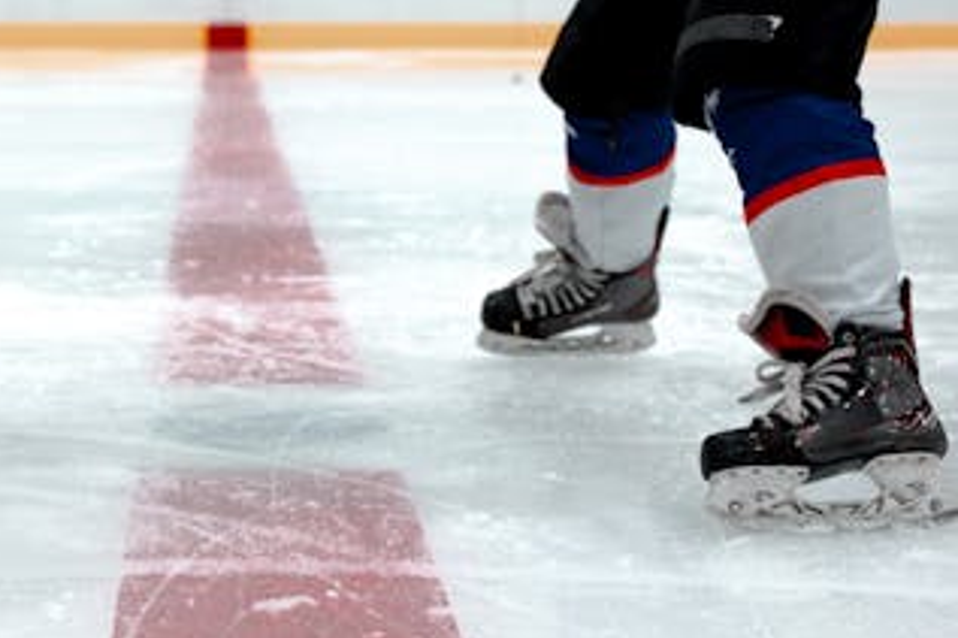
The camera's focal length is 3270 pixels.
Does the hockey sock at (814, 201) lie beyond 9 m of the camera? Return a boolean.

False

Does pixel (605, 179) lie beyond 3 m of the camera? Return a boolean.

True

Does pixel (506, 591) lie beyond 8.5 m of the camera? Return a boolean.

False

